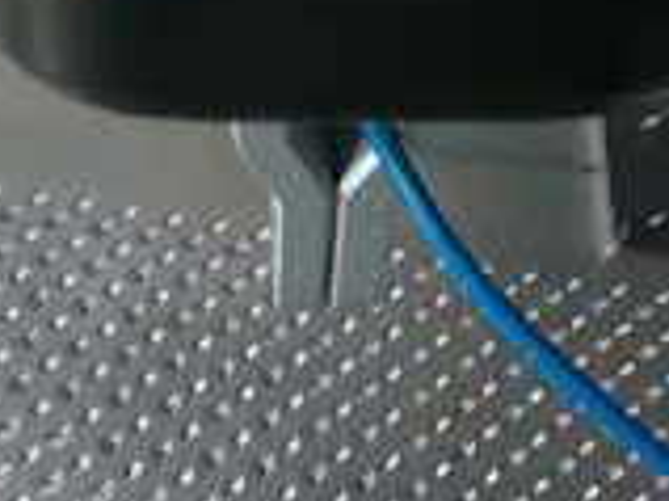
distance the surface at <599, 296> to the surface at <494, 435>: 90 millimetres
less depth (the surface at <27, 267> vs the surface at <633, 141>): the surface at <27, 267>
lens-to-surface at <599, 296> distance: 577 millimetres
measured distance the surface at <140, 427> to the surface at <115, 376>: 23 millimetres
